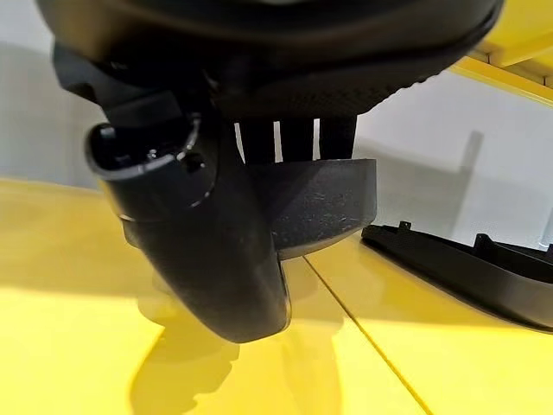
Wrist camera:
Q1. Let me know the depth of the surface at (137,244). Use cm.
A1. 6.1 cm

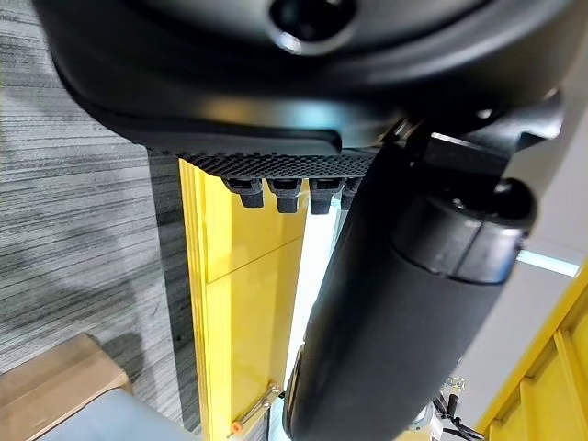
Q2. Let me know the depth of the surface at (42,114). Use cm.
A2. 44.8 cm

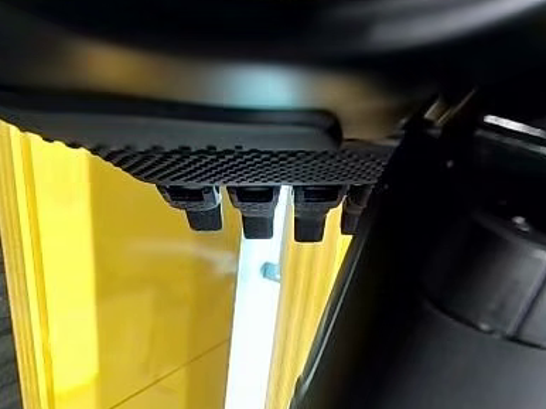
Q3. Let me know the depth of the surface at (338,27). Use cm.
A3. 5.3 cm

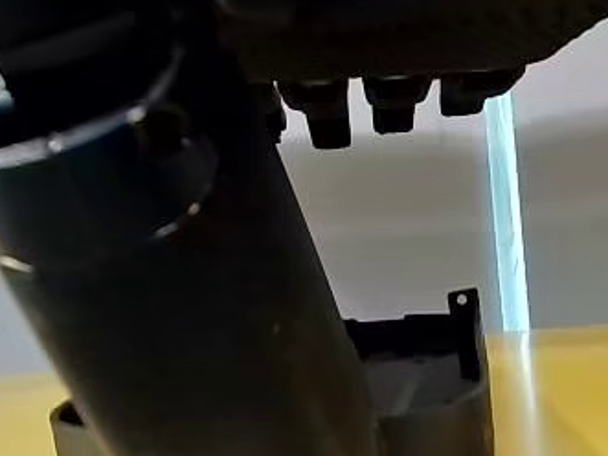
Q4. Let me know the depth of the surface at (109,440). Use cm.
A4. 6.7 cm

